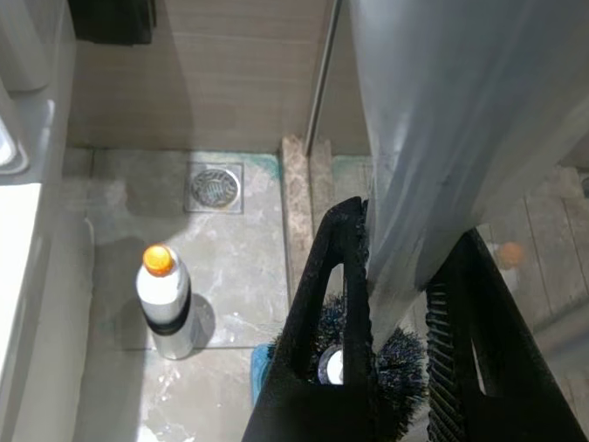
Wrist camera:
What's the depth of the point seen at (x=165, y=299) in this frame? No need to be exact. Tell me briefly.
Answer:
Looks like 667 millimetres.
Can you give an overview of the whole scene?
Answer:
The view looks down on a shiny, light grey tiled floor in what appears to be a bathroom, with a metal drain near the wall and a raised stone strip beside a glass panel. A white bottle with an orange cap and a dark band stands on the floor. Black gripper jaws and a large pale, translucent shape fill much of the right side, with a dark bristly brush below.
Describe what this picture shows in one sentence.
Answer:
A black gripper reaches down over a tiled floor with a dark bristly brush between its jaws, near a white bottle with an orange cap.
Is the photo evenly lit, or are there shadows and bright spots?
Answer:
It has visible shadows and some bright, glaring spots.
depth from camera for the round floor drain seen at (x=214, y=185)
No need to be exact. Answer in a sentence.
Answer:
The depth is 1017 millimetres.
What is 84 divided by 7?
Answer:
84 divided by 7 is 12.
